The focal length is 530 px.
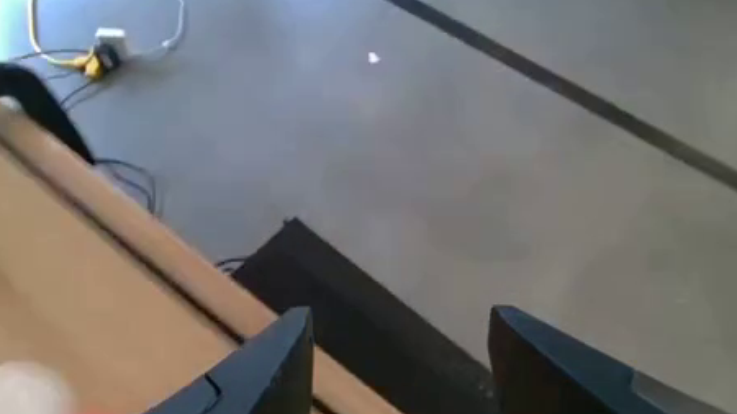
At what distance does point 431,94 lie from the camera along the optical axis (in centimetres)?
161.0

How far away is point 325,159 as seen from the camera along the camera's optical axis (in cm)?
145.6

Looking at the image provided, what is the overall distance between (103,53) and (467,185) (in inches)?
43.71

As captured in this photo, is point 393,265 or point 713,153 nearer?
point 393,265

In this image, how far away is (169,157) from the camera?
4.660 feet

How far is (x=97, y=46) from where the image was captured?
5.020 ft

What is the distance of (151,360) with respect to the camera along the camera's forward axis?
6.90 inches

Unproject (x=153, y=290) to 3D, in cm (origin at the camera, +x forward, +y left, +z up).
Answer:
(18.9, 7.8, -3.0)

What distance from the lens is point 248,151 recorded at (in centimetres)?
145.3

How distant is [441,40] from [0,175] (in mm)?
1658

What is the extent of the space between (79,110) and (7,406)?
158.7 cm

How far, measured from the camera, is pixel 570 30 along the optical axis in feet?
5.914

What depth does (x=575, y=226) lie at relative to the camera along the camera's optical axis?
1.399m

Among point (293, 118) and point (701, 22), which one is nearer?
point (293, 118)

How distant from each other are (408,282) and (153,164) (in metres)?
0.744

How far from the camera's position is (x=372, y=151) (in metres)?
1.484

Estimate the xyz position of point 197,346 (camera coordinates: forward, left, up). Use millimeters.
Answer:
(179, 59, -48)

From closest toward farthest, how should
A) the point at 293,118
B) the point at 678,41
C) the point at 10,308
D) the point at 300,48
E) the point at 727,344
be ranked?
the point at 10,308 < the point at 727,344 < the point at 293,118 < the point at 300,48 < the point at 678,41

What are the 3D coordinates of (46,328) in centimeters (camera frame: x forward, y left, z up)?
(17.8, 11.1, -4.2)

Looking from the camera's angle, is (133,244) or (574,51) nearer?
(133,244)

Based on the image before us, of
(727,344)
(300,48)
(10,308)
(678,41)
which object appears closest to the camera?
(10,308)

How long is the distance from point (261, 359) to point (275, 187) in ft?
4.397

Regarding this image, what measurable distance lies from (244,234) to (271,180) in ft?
0.568
